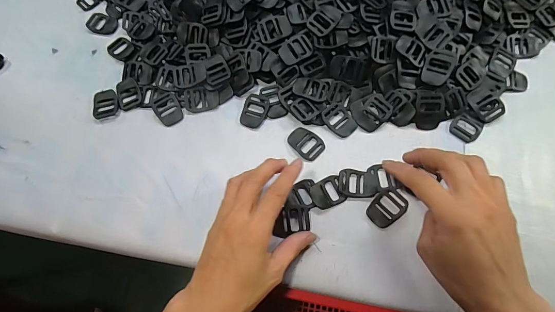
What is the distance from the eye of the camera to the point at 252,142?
348 mm

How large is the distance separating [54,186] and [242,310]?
253mm

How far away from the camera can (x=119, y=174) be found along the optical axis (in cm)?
33.8

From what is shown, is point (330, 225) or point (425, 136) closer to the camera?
point (330, 225)

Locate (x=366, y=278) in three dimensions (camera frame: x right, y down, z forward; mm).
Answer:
(82, 114, 291)

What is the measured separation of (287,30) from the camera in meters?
0.37

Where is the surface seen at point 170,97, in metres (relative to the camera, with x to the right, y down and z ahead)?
(-0.125, -0.068, 0.367)

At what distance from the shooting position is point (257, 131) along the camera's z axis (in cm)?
35.3

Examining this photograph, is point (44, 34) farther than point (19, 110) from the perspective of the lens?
Yes

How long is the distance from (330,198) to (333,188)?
0.037 ft

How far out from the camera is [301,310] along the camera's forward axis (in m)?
0.40

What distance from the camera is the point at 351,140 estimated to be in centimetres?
34.7

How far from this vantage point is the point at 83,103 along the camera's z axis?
0.38 metres

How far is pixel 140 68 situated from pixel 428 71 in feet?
1.09

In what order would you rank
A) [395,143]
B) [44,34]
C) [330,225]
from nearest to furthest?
1. [330,225]
2. [395,143]
3. [44,34]

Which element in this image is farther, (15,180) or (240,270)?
(15,180)

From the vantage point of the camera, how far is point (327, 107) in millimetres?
354

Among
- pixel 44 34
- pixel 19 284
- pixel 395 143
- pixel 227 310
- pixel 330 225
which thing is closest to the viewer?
pixel 227 310

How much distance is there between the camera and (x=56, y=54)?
0.41 meters

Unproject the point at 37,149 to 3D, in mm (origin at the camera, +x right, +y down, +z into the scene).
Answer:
(-272, -7, 352)

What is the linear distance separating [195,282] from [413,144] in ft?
0.84

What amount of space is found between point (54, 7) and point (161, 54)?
20.5 cm

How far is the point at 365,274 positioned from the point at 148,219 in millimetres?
220
